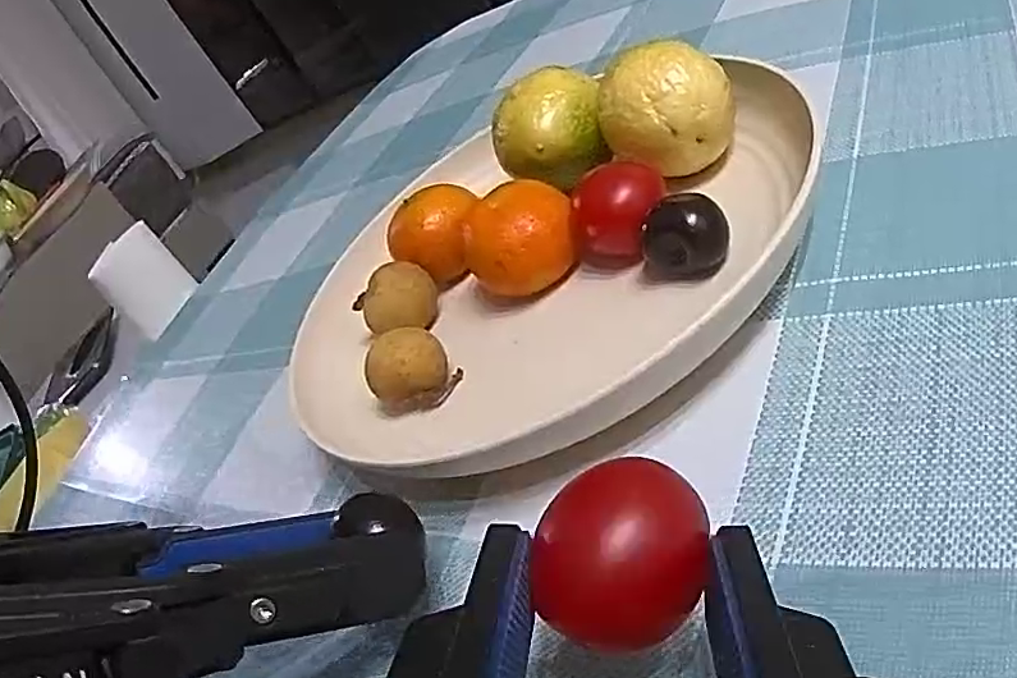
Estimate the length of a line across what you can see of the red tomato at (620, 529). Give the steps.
Actual span ≈ 3.1 cm
Opposite edges: (614, 652), (625, 456)
Span in the image = √((625 - 614)² + (652 - 456)²) = 196 px
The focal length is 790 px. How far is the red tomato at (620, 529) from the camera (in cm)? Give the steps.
Depth = focal length × actual span / span in the image = 790 × 3.1 / 196 = 12.5 cm
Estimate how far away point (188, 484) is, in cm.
30.1
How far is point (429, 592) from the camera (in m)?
0.196
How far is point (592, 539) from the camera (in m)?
0.115
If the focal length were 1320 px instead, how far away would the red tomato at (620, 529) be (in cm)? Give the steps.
Depth = focal length × actual span / span in the image = 1320 × 3.1 / 196 = 20.9 cm
